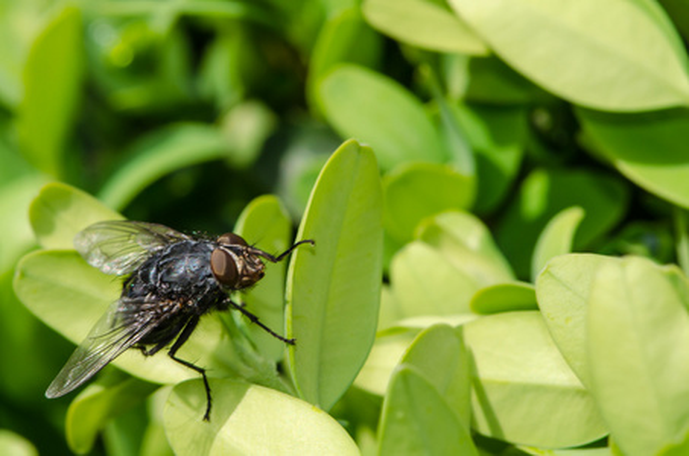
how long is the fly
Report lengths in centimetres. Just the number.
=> 2.0
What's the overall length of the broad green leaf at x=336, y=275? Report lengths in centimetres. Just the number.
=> 1.5
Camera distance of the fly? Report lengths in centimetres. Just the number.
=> 7.7
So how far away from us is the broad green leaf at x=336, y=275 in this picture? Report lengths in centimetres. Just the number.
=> 6.5
